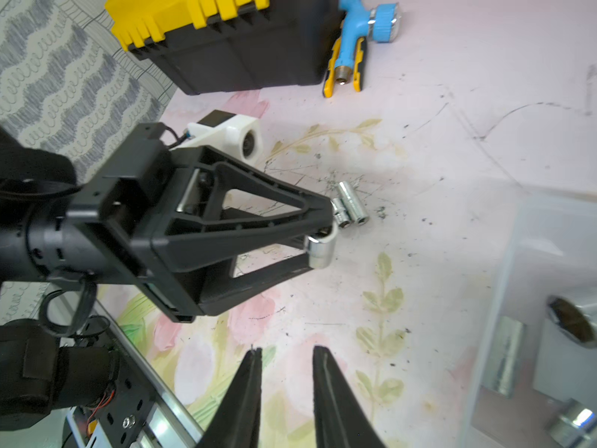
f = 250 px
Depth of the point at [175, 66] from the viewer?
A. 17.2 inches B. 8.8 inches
A.
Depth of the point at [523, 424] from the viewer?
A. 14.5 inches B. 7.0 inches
B.
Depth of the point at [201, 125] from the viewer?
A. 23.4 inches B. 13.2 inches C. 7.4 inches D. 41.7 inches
C.
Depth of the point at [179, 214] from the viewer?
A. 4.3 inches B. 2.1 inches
A.
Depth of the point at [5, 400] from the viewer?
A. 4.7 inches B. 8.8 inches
B.
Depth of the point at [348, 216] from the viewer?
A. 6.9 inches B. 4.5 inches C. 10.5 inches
C.
